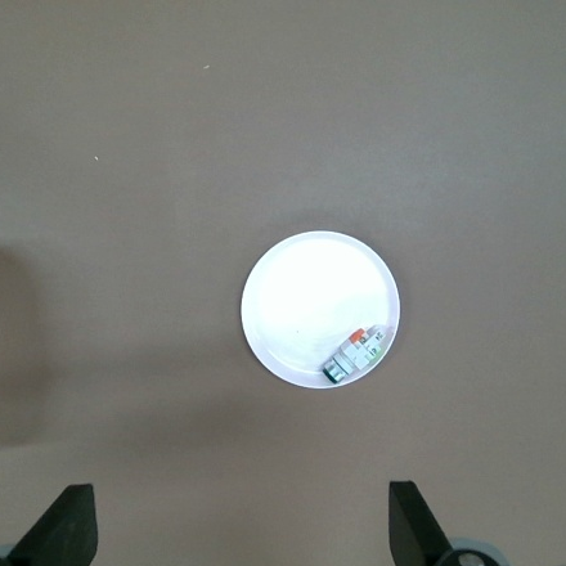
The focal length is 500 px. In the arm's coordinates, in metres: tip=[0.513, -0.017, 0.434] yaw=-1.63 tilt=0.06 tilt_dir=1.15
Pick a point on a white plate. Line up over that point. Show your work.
White plate: pixel (319, 286)
Spot straight below the gripper: (283, 326)
Offset right in the image ≈ 0.043 m
Offset up in the image ≈ 0.048 m
Image right, in the arm's axes = (cos(yaw), sin(yaw)) = (cos(-1.63), sin(-1.63)) = (-0.059, -0.998)
Image up, in the arm's axes = (-sin(yaw), cos(yaw)) = (0.998, -0.059)
Move = offset right · image right + offset up · image up = 0.043 · (-0.059, -0.998) + 0.048 · (0.998, -0.059) = (0.045, -0.046) m
New position = tip + move = (0.513, -0.017) + (0.045, -0.046) = (0.558, -0.063) m
Length of the move = √(0.045² + (-0.046)²) = 0.064 m
Lined up before the move (within 0.02 m)? 0.064 ≥ 0.02, so no
